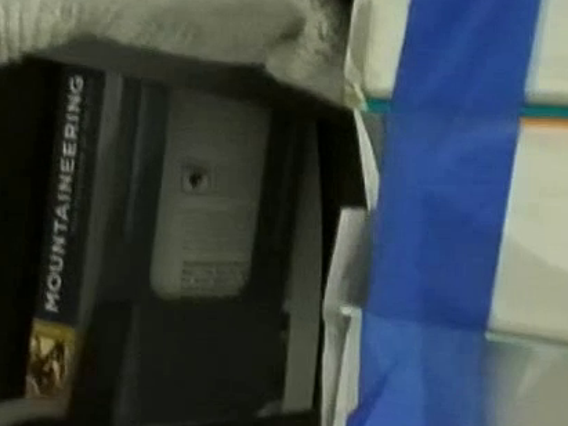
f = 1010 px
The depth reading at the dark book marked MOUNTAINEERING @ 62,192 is 22.6 inches.
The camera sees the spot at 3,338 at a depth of 22.6 inches.
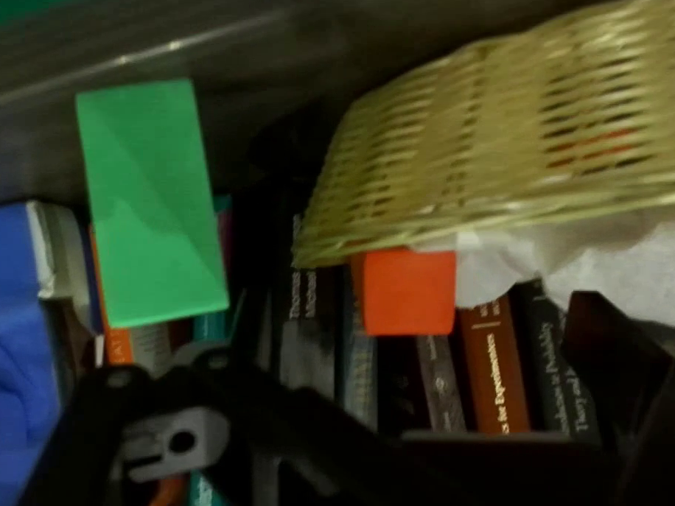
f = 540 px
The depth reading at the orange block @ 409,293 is 8.4 inches.
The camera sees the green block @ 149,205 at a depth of 6.5 inches.
